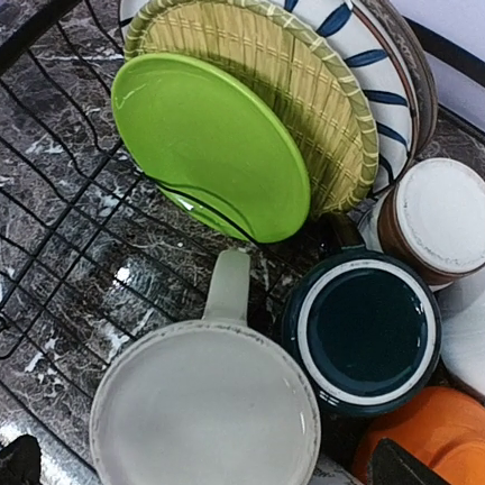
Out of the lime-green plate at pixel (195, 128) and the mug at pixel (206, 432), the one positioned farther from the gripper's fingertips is the lime-green plate.
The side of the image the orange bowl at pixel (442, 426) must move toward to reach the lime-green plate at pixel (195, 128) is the left.
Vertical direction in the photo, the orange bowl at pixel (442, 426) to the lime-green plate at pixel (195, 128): up.
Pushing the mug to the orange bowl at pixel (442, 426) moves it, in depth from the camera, farther
